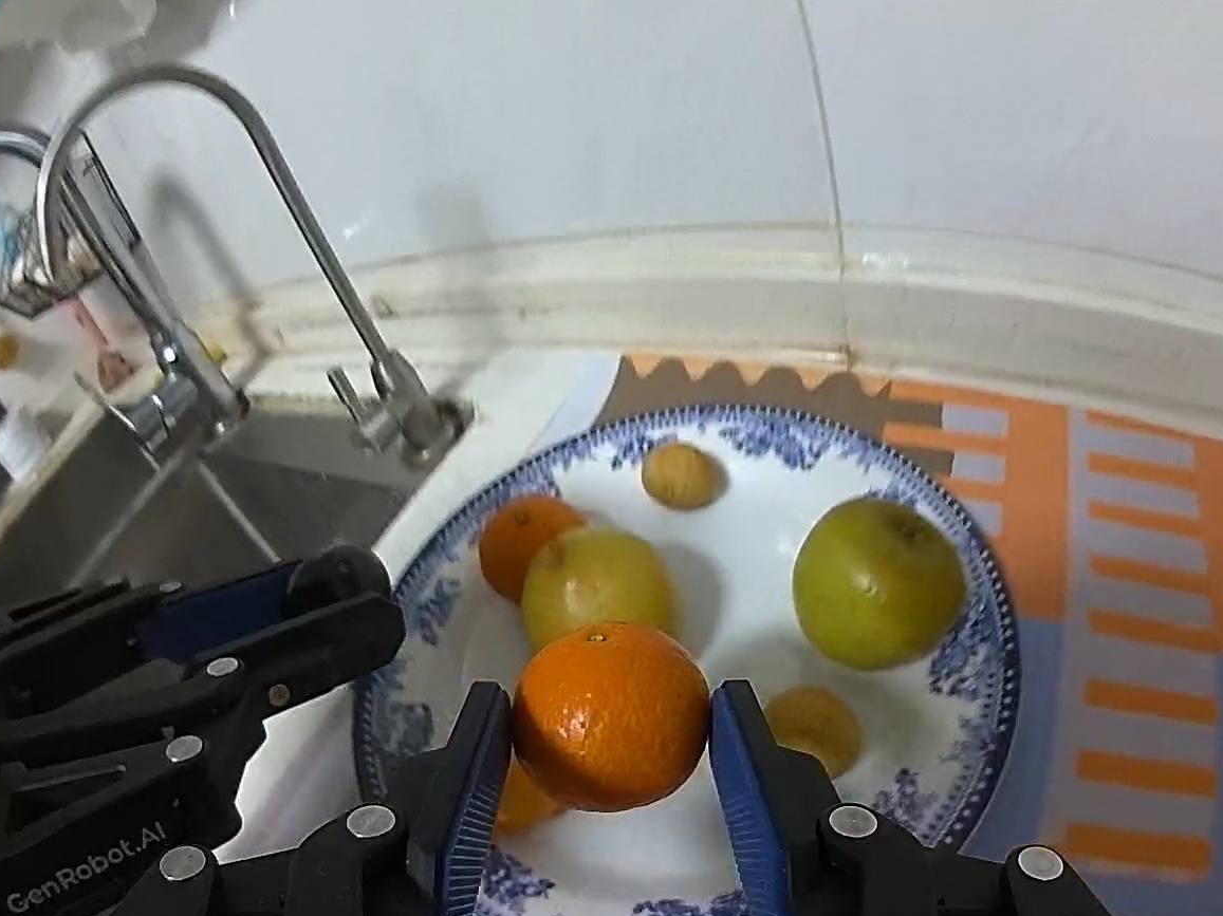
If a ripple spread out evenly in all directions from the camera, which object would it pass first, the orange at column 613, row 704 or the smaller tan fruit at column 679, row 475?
The orange.
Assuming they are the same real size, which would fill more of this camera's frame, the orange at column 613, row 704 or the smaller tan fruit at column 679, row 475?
The orange.
